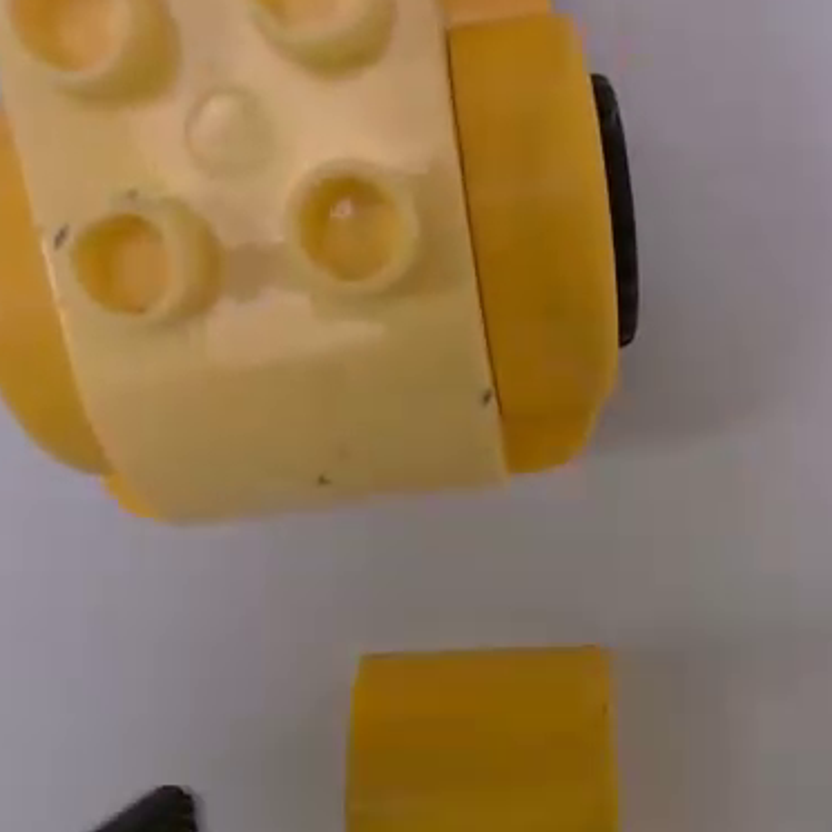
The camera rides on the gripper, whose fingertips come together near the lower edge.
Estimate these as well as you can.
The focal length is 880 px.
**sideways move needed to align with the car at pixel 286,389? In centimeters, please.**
1.8 centimeters left

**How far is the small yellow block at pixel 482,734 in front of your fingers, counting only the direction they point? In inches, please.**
0.3 inches

